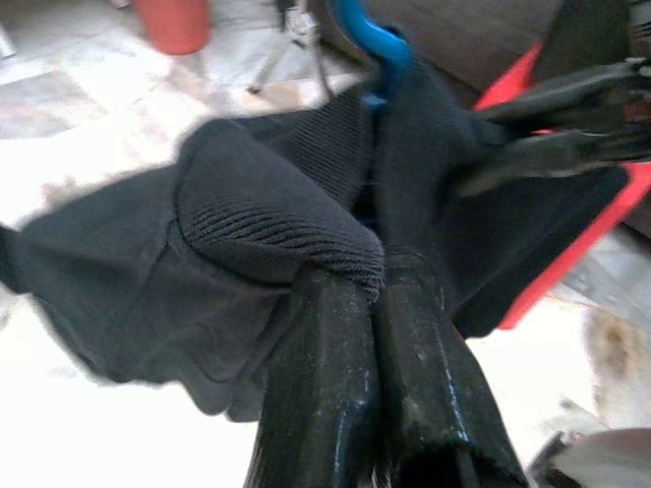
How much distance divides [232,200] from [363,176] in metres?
0.037

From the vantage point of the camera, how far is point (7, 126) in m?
1.043

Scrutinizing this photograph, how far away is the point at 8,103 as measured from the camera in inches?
42.59

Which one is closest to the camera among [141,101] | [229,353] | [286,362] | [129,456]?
[286,362]

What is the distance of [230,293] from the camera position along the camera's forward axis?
0.106 m

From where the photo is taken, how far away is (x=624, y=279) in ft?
3.362

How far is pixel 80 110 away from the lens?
1.091 meters

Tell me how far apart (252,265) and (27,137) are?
1.233 metres

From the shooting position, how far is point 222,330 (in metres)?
0.133

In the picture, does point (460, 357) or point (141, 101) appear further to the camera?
point (141, 101)

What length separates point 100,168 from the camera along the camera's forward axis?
1.002 metres

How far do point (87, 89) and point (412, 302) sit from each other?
52.58 inches

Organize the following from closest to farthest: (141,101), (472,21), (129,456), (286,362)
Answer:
(286,362)
(129,456)
(472,21)
(141,101)

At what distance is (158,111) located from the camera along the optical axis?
1.113 metres

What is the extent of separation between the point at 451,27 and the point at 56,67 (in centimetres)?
107.8

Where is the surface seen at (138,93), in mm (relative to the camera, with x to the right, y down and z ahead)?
(-535, -417, 1141)

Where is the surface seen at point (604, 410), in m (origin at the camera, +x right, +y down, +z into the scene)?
(0.570, 0.349, 0.854)

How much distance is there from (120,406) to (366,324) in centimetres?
83.3

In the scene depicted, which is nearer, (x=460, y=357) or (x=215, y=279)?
(x=460, y=357)

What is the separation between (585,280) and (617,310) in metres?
0.096

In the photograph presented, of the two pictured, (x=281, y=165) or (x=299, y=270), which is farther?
(x=281, y=165)

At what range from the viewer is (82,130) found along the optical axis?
41.63 inches

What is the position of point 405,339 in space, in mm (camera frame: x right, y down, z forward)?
(11, 15, 63)
